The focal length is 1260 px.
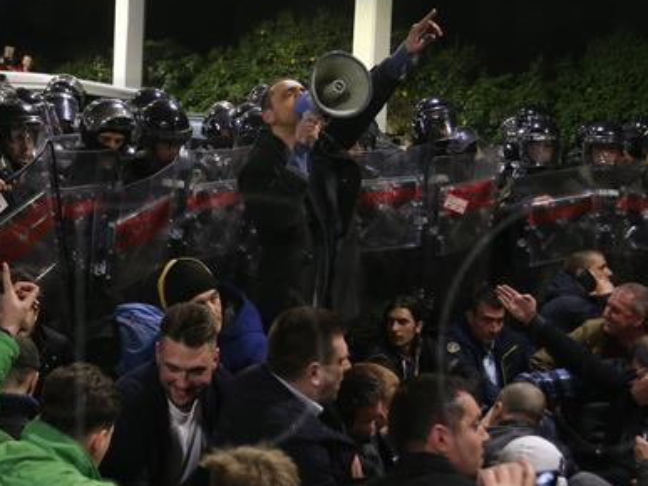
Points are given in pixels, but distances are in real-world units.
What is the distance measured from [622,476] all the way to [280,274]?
1.90 meters

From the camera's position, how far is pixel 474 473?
3252 mm

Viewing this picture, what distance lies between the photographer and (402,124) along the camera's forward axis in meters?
13.4

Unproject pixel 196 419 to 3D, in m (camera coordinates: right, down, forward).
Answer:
(-0.41, 0.57, 4.00)

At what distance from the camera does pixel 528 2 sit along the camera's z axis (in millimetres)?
14316

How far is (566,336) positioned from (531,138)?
368 cm

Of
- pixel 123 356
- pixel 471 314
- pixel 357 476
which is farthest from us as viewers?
pixel 471 314

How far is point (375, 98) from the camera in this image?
5.87 metres

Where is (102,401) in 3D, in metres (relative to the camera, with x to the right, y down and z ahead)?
(-0.54, 0.39, 3.07)

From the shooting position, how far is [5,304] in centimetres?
368

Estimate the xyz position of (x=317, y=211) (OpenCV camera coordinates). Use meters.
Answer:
(-0.03, -0.14, 5.94)

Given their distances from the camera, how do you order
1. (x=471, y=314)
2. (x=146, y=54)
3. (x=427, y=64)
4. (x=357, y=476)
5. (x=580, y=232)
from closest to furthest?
(x=357, y=476), (x=471, y=314), (x=580, y=232), (x=427, y=64), (x=146, y=54)

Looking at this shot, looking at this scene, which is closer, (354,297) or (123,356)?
(123,356)

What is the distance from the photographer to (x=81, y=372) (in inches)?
120

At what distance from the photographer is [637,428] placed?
16.8 feet

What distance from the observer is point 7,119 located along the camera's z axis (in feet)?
18.7

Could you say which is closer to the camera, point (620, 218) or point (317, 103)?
point (317, 103)

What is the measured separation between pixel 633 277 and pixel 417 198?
152 centimetres

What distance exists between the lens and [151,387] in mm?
3930

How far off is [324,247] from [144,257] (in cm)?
92

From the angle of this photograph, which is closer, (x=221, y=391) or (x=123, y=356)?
(x=221, y=391)

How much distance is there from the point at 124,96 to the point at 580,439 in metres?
5.85

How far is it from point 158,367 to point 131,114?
347 centimetres
